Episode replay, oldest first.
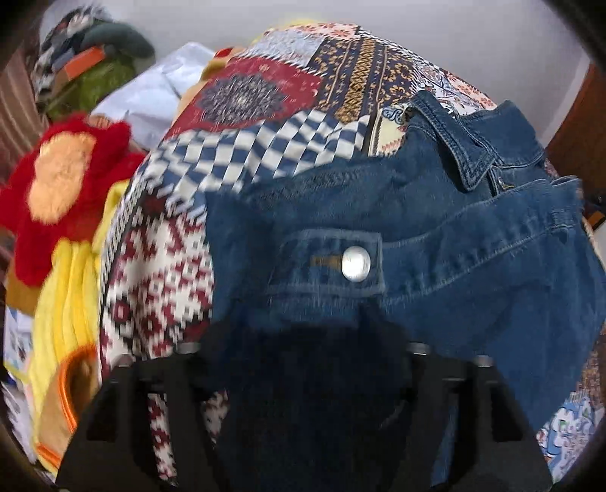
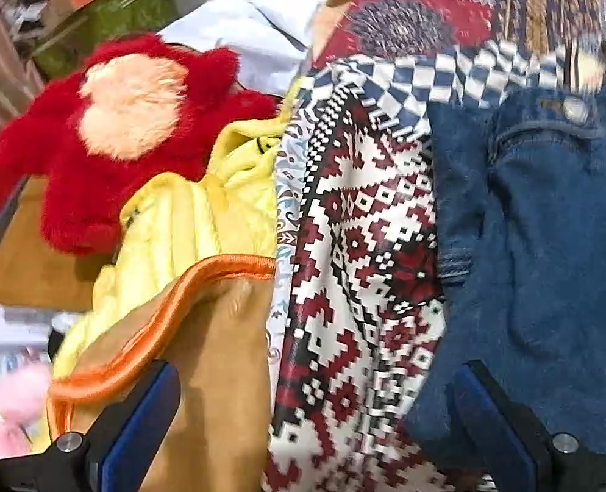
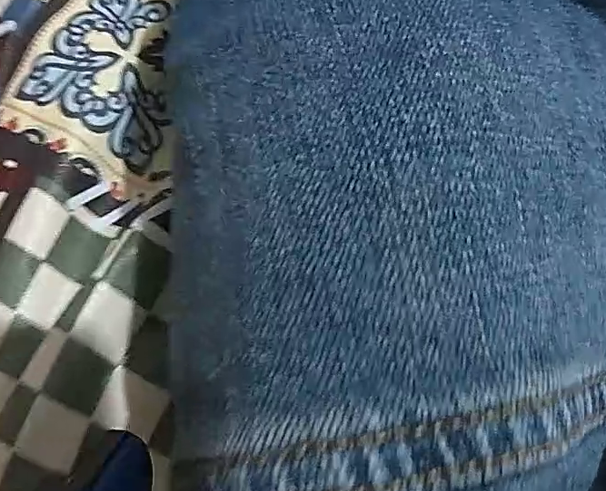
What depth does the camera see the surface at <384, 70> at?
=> 98 mm
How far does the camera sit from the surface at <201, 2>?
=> 119 mm
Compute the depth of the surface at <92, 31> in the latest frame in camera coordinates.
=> 146 mm
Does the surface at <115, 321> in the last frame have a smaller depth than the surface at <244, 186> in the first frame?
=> yes
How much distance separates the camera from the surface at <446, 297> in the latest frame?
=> 87 mm
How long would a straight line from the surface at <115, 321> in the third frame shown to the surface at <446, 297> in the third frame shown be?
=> 86 mm
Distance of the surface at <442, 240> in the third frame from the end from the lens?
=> 136 mm
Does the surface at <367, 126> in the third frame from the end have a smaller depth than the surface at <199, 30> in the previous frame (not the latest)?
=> yes
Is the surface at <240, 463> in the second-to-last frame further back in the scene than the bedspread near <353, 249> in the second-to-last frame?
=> no
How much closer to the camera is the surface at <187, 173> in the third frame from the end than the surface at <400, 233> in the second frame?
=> 45 mm
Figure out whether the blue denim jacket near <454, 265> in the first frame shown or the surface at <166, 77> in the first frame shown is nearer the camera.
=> the blue denim jacket near <454, 265> in the first frame shown
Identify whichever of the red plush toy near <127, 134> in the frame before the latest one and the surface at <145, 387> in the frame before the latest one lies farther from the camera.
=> the red plush toy near <127, 134> in the frame before the latest one
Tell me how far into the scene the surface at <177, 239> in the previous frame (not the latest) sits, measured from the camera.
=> 197 mm
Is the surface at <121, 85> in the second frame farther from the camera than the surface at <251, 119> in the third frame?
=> yes
